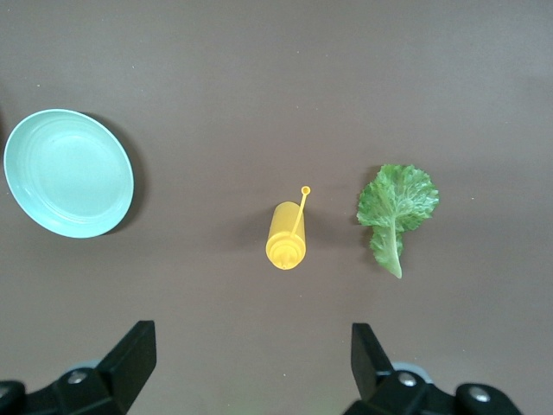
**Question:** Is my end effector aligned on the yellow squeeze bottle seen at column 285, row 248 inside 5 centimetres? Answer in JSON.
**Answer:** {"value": true}

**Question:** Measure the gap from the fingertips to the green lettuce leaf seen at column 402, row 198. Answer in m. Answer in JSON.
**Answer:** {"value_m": 0.398}

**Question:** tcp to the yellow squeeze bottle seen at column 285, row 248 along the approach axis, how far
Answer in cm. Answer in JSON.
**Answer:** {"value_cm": 22.5}

